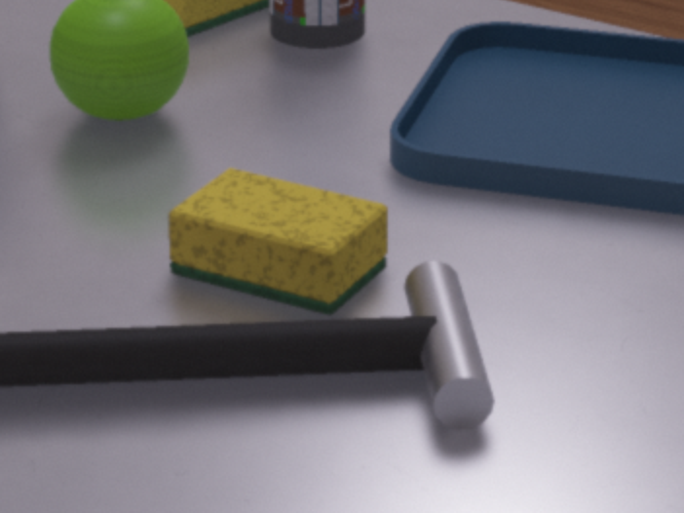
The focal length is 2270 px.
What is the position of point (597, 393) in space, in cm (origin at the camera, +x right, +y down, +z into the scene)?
(11.5, 6.1, 102.4)

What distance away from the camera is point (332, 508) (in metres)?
0.939

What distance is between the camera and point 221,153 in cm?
125.3

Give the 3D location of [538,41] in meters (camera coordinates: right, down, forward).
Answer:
(0.118, -0.129, 1.377)

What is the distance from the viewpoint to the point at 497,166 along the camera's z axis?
3.948 ft

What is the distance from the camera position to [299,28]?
138.6 cm

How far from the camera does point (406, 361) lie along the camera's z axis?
102.7 cm

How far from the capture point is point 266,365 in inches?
40.20

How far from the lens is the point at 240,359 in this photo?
40.10 inches

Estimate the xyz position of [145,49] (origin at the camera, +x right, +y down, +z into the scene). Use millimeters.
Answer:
(-108, -114, 1250)

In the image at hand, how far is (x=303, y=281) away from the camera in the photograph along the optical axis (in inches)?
42.74

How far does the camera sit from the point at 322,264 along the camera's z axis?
3.529 feet

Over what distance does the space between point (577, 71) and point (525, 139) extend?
0.346ft
